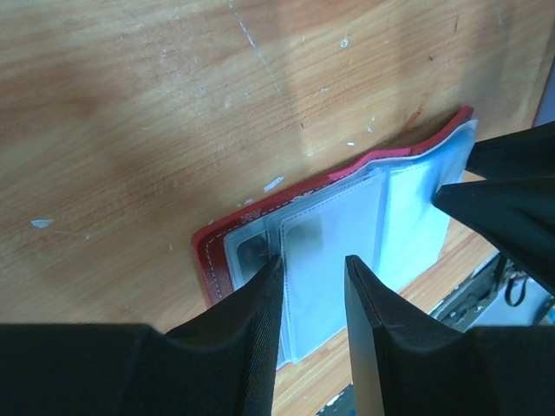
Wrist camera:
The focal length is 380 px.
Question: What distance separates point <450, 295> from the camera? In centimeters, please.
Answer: ~33.0 cm

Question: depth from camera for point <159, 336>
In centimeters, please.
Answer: ~3.8 cm

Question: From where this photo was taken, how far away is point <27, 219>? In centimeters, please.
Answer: ~9.8 cm

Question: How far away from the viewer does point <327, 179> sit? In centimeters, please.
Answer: ~15.0 cm

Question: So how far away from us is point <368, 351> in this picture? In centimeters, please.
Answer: ~7.3 cm

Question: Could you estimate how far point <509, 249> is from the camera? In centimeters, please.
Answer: ~16.7 cm

